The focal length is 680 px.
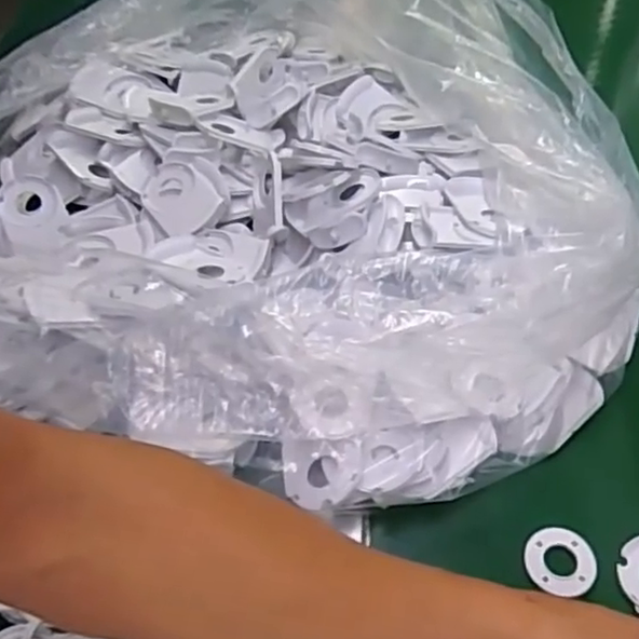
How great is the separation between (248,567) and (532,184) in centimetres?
37.7

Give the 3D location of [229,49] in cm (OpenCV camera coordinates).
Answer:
(-10.5, -31.9, 81.7)

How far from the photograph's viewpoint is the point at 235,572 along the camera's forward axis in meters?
0.310

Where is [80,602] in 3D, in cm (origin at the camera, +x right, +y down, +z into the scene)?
(-10.6, 12.6, 30.8)

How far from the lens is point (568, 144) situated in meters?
0.530

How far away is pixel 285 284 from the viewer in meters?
0.481

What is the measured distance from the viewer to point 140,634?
32.0 cm

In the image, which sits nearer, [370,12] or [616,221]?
[616,221]

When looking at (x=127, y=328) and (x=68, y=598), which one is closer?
(x=68, y=598)

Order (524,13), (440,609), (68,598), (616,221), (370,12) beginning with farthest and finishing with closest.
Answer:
(370,12), (524,13), (616,221), (440,609), (68,598)

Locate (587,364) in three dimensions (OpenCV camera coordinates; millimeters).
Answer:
(200, 34, 499)

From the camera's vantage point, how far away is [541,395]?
46.8cm

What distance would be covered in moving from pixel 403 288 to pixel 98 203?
0.335 metres

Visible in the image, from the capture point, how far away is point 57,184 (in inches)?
26.19

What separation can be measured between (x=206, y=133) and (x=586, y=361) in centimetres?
40.4

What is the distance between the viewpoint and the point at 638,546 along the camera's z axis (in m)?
0.441

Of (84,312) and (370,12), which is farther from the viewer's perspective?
(370,12)

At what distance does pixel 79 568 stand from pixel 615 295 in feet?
1.222

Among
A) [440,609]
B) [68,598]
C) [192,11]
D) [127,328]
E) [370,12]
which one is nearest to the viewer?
[68,598]

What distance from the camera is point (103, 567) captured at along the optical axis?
11.79 inches

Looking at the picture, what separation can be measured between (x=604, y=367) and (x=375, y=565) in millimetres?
258

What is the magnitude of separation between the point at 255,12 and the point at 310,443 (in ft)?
2.061

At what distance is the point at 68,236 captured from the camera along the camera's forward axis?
0.620 meters
